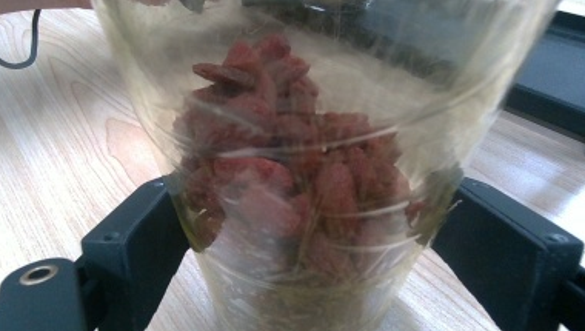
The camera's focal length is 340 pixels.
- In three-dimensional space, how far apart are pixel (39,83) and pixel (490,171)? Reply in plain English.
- roughly 12.4 inches
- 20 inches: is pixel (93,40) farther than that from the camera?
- No
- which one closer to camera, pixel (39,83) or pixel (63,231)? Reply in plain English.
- Pixel (63,231) is nearer.
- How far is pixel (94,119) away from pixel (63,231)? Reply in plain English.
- It comes to 3.6 inches.
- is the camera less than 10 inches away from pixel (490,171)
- Yes
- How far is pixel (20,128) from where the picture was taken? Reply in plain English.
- 8.3 inches or so.
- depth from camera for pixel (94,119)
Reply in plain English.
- I'd say 8.5 inches.
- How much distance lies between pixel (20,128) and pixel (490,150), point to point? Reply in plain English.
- That's roughly 11.4 inches.
